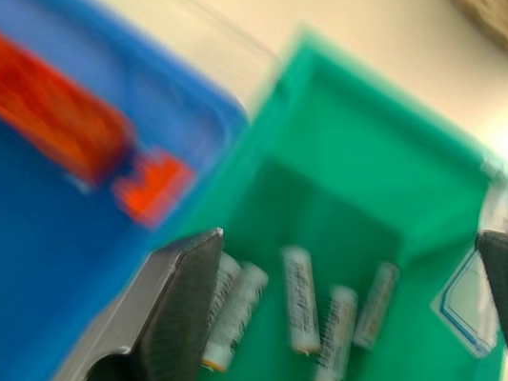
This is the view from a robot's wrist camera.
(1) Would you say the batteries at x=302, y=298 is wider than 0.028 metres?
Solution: No
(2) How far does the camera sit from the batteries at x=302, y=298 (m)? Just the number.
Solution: 0.194
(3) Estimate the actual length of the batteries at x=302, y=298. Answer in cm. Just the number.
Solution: 5.6
